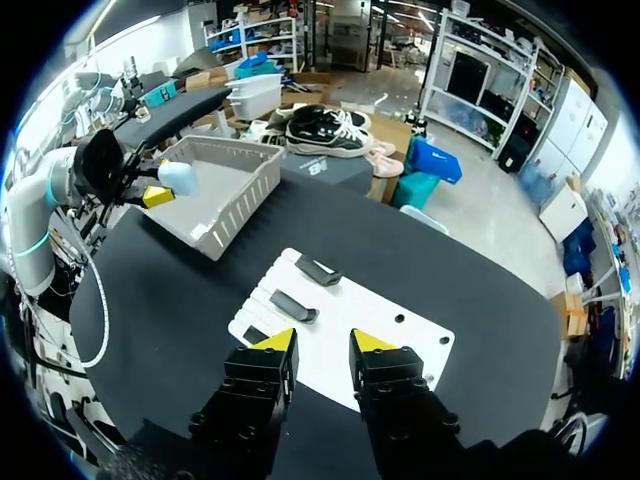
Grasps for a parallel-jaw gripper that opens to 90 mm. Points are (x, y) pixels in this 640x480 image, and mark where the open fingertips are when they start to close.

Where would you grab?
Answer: [[310, 287], [325, 264]]

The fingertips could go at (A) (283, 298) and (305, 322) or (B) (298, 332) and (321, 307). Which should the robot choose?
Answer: B

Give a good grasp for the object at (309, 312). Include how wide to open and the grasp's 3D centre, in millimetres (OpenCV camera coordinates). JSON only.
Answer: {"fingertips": [[286, 323], [302, 297]], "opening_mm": 42, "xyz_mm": [-40, 80, 273]}

